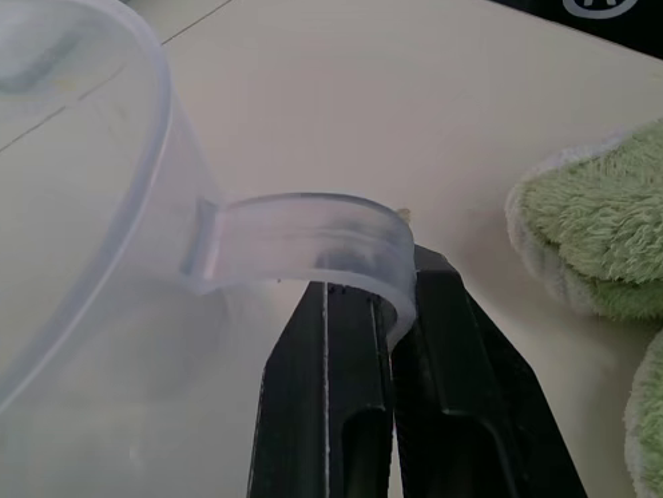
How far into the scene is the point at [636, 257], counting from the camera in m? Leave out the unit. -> 0.121
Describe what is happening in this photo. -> A gripper with black jaws is at the curved handle of a clear plastic cup on a pale surface. Fluffy green fabric with whitish edges lies at the right, and part of a black object with a white marking shows in the top right corner.
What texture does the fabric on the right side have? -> It has a fluffy, shaggy pile.
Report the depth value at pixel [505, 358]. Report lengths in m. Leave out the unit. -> 0.068
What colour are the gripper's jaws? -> Black
